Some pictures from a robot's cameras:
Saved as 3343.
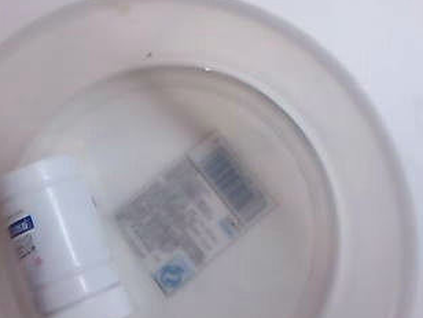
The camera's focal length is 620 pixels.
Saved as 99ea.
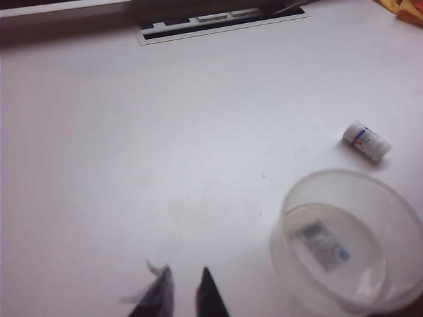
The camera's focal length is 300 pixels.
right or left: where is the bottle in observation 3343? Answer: Left
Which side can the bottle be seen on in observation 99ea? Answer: Right
